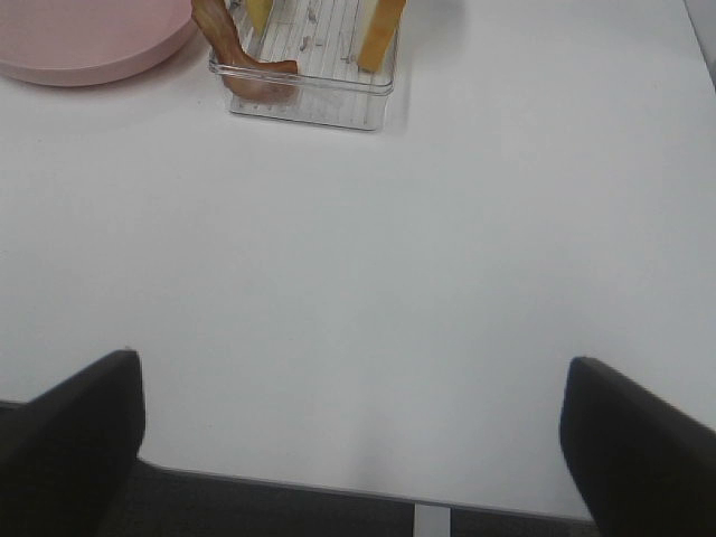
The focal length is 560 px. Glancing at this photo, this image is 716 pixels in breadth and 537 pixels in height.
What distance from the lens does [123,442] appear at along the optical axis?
10.9 cm

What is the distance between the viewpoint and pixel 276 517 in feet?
0.97

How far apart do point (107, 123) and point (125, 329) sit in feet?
0.56

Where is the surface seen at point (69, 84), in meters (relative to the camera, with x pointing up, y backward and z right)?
(0.121, -0.419, -0.214)

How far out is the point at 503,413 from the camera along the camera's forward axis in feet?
1.07

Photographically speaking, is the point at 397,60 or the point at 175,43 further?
the point at 397,60

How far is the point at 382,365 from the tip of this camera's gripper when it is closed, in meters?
0.22

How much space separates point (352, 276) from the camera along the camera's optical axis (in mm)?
366

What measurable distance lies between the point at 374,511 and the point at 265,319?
12.6cm

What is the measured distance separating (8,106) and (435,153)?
12.69 inches

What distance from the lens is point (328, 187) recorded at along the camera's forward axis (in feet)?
1.32

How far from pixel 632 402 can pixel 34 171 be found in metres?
0.41

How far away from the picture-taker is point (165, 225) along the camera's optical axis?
0.38 m

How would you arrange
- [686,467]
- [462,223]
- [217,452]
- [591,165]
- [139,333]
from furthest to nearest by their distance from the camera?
[591,165]
[462,223]
[139,333]
[217,452]
[686,467]

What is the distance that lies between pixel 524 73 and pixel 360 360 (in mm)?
294

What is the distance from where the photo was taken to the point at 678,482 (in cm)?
8.4

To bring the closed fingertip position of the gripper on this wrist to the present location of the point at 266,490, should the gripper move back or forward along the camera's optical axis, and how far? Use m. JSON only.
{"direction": "forward", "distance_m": 0.181}

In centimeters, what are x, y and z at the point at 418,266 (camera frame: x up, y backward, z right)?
(-1.3, -37.3, 4.1)

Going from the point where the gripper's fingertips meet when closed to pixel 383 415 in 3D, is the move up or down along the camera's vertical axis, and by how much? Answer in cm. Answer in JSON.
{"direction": "down", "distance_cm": 6.5}

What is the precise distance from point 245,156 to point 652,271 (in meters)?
0.30

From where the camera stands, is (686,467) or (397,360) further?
(397,360)

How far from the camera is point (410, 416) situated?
0.32m

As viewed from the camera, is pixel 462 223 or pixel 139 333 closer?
pixel 139 333

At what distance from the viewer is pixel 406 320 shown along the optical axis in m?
0.35

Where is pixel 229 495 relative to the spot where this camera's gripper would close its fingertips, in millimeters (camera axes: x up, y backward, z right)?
(-100, -178, -68)

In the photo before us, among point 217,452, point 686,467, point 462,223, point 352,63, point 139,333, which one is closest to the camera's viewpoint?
point 686,467

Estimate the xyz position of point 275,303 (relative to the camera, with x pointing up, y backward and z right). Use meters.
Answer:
(-0.035, -0.352, -0.052)
